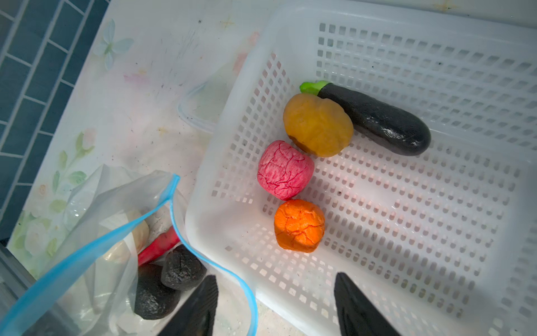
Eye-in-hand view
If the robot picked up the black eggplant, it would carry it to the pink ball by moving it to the left in the frame.
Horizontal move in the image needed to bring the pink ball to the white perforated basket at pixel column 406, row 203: right.
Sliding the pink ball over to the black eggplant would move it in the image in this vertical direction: up.
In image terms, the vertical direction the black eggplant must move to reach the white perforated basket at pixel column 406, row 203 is down.
